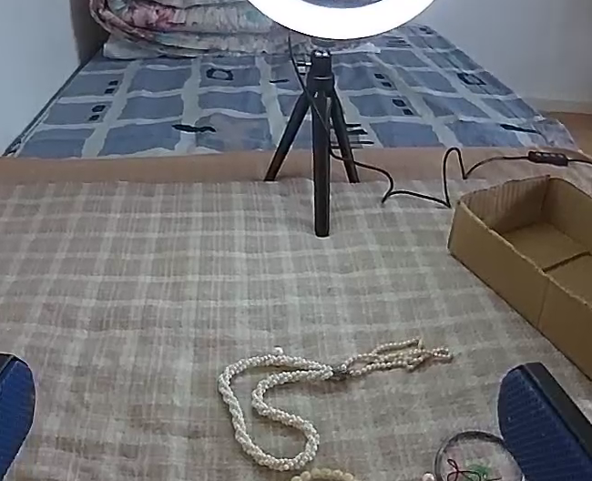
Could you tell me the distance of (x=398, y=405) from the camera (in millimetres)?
426

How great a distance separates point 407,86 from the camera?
114.8 centimetres

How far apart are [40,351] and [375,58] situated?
1.125 m

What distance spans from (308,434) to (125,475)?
0.135 meters

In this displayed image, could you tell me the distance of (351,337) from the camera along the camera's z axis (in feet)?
1.617

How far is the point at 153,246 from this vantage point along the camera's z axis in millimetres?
596

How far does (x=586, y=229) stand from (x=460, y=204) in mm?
178

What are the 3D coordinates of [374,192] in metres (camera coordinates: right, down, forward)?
(0.101, -0.061, 0.718)

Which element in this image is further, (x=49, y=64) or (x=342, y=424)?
(x=49, y=64)

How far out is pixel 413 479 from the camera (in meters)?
0.370

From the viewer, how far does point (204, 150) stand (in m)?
0.838

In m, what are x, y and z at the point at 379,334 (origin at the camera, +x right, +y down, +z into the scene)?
(0.075, 0.085, 0.499)

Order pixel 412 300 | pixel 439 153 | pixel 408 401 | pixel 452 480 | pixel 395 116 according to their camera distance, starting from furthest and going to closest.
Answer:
pixel 395 116
pixel 439 153
pixel 412 300
pixel 408 401
pixel 452 480

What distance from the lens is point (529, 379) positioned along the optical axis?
10.1cm

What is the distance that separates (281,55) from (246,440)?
43.85 inches

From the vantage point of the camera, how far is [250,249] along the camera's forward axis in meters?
0.601

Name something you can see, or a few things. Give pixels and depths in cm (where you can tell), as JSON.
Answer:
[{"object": "plaid blanket", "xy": [96, 303], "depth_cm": 51.1}, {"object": "empty open cardboard box", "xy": [578, 265], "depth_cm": 58.1}, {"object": "green charm", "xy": [478, 472], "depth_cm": 37.4}, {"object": "white pearl necklace", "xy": [260, 404]}]

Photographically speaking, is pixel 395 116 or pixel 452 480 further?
pixel 395 116
